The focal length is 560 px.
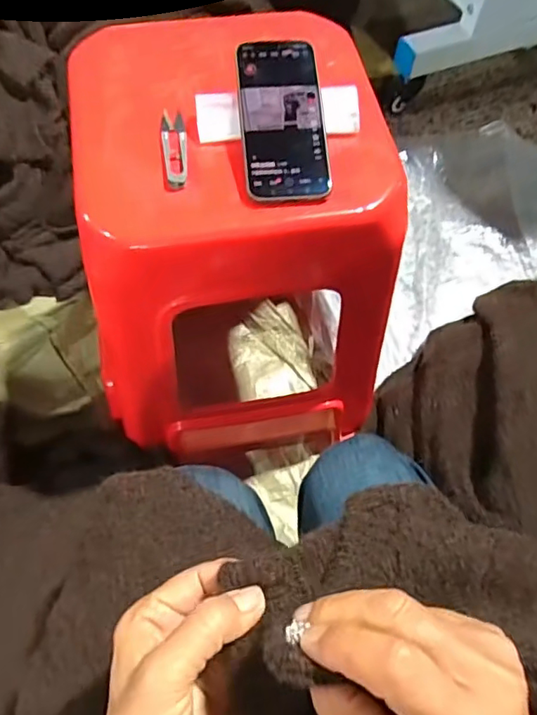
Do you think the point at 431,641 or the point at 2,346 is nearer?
the point at 431,641

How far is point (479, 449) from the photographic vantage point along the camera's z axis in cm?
71.6

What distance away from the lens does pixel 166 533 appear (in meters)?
0.411

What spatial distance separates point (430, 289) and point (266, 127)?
658mm

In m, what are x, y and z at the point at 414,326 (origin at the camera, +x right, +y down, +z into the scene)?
(0.267, -0.056, 1.017)

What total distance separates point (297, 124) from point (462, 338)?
0.455m

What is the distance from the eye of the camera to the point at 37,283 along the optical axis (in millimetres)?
1005

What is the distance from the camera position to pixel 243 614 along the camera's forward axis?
252 millimetres

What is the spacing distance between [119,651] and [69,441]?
1.977ft

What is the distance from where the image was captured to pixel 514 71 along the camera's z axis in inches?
54.44

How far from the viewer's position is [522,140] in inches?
50.74

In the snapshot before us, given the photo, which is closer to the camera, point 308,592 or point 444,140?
point 308,592

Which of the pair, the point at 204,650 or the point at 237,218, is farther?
the point at 237,218

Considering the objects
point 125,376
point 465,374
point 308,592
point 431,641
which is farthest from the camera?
point 465,374

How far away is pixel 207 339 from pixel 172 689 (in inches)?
29.71

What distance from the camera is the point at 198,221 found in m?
0.515

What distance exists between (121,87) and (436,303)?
70.5 centimetres

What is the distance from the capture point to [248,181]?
487 millimetres

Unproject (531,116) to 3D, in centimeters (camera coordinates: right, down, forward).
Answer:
(63.3, -58.0, 134.1)

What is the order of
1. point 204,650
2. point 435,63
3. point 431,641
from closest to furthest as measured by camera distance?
point 431,641 → point 204,650 → point 435,63

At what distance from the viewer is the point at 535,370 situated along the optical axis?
71.2 cm

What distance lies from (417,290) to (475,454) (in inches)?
16.94

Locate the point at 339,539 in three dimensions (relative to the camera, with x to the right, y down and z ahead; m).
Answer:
(0.043, 0.109, 0.332)
